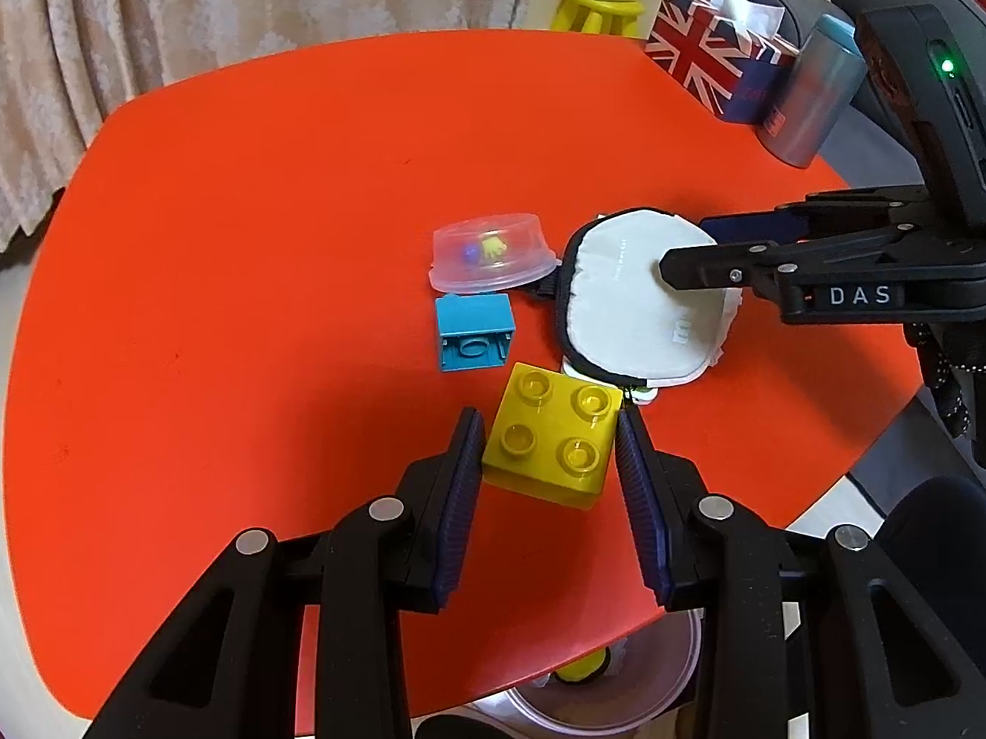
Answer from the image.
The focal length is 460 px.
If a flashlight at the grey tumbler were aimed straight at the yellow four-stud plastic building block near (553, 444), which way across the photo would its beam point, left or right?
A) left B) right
A
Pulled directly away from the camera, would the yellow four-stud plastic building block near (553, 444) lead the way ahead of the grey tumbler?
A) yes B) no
B
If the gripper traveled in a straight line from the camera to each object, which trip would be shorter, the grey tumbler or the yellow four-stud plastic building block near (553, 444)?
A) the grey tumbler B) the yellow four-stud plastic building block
B
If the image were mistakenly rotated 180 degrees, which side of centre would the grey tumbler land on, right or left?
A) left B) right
A
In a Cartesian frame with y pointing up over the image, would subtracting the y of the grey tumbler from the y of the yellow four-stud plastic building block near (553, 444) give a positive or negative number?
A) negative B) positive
A
